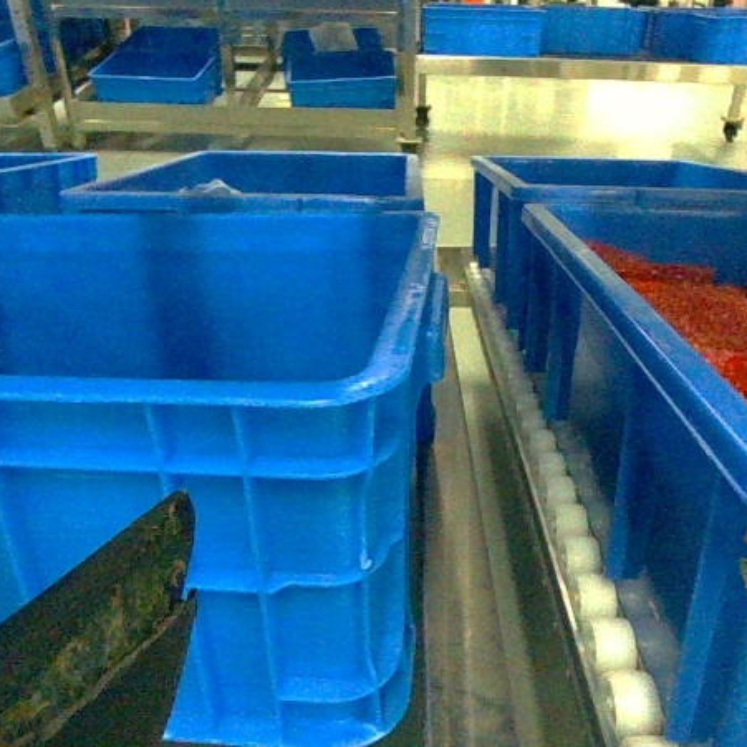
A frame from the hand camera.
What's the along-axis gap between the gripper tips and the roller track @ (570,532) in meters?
It's 0.246 meters.
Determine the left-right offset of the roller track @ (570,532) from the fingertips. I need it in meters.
0.098 meters to the right or so.
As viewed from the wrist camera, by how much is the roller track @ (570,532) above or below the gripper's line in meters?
Jog 0.242 meters down.
